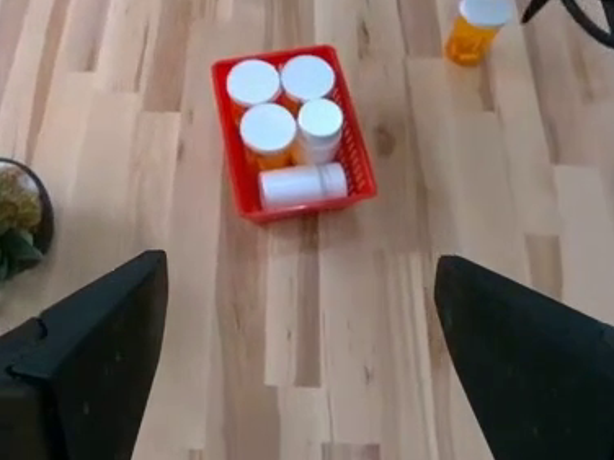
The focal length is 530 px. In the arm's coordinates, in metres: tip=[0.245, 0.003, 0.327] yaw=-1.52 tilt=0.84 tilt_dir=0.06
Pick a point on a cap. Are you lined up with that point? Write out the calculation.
Cap: at (266, 123)
Where the gripper would land, going straight down: (282, 420)
Gap right in the picture ≈ -0.009 m
Gap up in the picture ≈ 0.217 m
Picture right, in the arm's axes = (cos(yaw), sin(yaw)) = (cos(-1.52), sin(-1.52)) = (0.051, -0.999)
Picture up, in the arm's axes = (-sin(yaw), cos(yaw)) = (0.999, 0.051)
Move = gap right × picture right + gap up × picture up = -0.009 × (0.051, -0.999) + 0.217 × (0.999, 0.051) = (0.216, 0.020) m
Goal = tip + move = (0.245, 0.003) + (0.216, 0.020) = (0.461, 0.023) m
Length of the move = √(0.216² + 0.020²) = 0.217 m
Lined up (within 0.02 m)? 0.217 ≥ 0.02, so no
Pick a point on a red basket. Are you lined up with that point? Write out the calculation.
Red basket: at (353, 159)
Where the gripper would land, going straight down: (282, 420)
Gap right in the picture ≈ 0.063 m
Gap up in the picture ≈ 0.199 m
Picture right, in the arm's axes = (cos(yaw), sin(yaw)) = (cos(-1.52), sin(-1.52)) = (0.051, -0.999)
Picture up, in the arm's axes = (-sin(yaw), cos(yaw)) = (0.999, 0.051)
Move = gap right × picture right + gap up × picture up = 0.063 × (0.051, -0.999) + 0.199 × (0.999, 0.051) = (0.202, -0.053) m
Goal = tip + move = (0.245, 0.003) + (0.202, -0.053) = (0.447, -0.050) m
Length of the move = √(0.202² + (-0.053)²) = 0.209 m
Lined up (within 0.02 m)? 0.209 ≥ 0.02, so no
